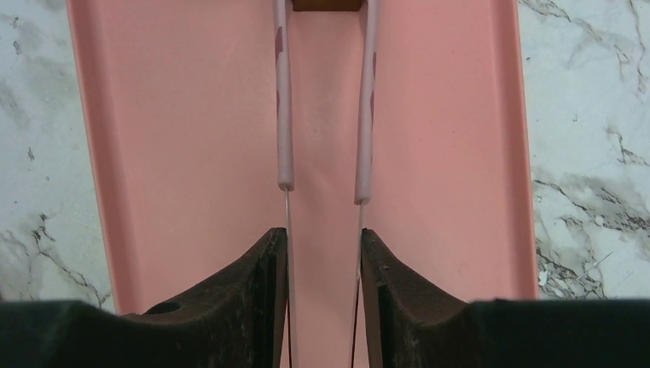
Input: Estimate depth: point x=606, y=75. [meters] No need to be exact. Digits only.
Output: 0.20
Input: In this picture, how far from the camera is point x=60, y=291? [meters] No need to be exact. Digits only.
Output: 0.20
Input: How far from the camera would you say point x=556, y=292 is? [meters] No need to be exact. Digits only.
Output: 0.21
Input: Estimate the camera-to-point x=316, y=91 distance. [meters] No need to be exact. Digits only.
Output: 0.20
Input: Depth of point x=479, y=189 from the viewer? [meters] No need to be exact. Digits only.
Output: 0.20
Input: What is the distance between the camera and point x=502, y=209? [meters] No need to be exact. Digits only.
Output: 0.20
